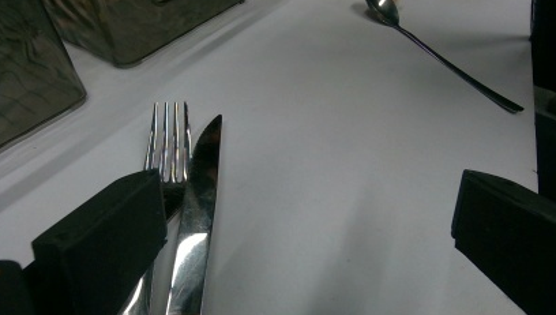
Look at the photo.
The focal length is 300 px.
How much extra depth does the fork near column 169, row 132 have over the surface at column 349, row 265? Close to 0.04 m.
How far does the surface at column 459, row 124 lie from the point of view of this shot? Roughly 0.20 m.
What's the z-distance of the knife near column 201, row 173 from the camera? The depth is 0.15 m.
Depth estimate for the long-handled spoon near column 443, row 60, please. 0.25 m, roughly.
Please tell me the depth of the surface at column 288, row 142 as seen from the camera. The surface at column 288, row 142 sits about 0.17 m away.
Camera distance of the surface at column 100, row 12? It's roughly 0.17 m from the lens.
